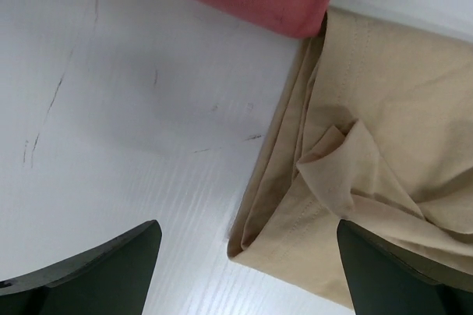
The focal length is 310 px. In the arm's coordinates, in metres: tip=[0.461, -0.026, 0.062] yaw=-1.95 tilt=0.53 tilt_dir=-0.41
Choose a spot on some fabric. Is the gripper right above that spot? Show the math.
Fabric: pixel (294, 19)
Going straight down, the gripper lands at: (247, 191)
Error right in the image ≈ 0.023 m
Error up in the image ≈ 0.095 m
Image right, in the arm's axes = (cos(yaw), sin(yaw)) = (cos(-1.95), sin(-1.95)) = (-0.370, -0.929)
Image up, in the arm's axes = (-sin(yaw), cos(yaw)) = (0.929, -0.370)
Move = error right × image right + error up × image up = 0.023 × (-0.370, -0.929) + 0.095 × (0.929, -0.370) = (0.080, -0.057) m
New position = tip + move = (0.461, -0.026) + (0.080, -0.057) = (0.541, -0.083) m
Length of the move = √(0.080² + (-0.057)²) = 0.098 m
Lined up (within 0.02 m)? 0.098 ≥ 0.02, so no
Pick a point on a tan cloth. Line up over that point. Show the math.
Tan cloth: pixel (382, 142)
Going straight down, the gripper lands at: (247, 191)
Error right in the image ≈ 0.082 m
Error up in the image ≈ 0.032 m
Image right, in the arm's axes = (cos(yaw), sin(yaw)) = (cos(-1.95), sin(-1.95)) = (-0.370, -0.929)
Image up, in the arm's axes = (-sin(yaw), cos(yaw)) = (0.929, -0.370)
Move = error right × image right + error up × image up = 0.082 × (-0.370, -0.929) + 0.032 × (0.929, -0.370) = (-0.001, -0.088) m
New position = tip + move = (0.461, -0.026) + (-0.001, -0.088) = (0.460, -0.114) m
Length of the move = √((-0.001)² + (-0.088)²) = 0.088 m
Lined up to begin with (within 0.02 m)? 0.088 ≥ 0.02, so no
